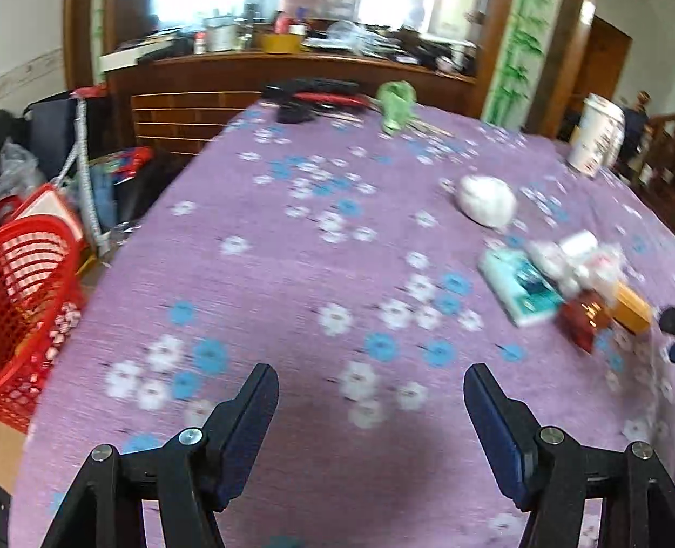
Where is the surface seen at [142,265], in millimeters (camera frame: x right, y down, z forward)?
(-167, -8, 249)

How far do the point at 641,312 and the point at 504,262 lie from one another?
0.17m

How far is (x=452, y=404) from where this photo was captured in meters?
0.19

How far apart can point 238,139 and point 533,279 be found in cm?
42.0

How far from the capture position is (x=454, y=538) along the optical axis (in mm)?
125

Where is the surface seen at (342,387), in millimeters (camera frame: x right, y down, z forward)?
(2, 69, 193)

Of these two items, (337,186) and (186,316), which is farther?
(337,186)

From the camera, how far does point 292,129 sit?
494mm

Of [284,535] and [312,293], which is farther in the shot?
[312,293]

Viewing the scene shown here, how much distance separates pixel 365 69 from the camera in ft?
2.43

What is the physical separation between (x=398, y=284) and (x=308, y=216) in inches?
4.51

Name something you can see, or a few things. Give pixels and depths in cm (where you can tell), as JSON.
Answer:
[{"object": "white paper cup", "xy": [598, 134], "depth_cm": 48.4}, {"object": "red basket", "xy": [1, 317]}, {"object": "wooden counter", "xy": [293, 69], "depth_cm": 74.9}, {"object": "green crumpled bag", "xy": [396, 104], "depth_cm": 55.4}]

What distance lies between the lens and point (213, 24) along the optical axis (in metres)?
0.71

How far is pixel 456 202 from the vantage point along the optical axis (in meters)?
0.37

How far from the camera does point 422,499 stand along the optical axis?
0.14 metres

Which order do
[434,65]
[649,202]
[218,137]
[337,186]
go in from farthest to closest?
[649,202] → [434,65] → [218,137] → [337,186]

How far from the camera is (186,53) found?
2.512 feet

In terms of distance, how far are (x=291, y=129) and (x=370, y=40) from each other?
496 mm
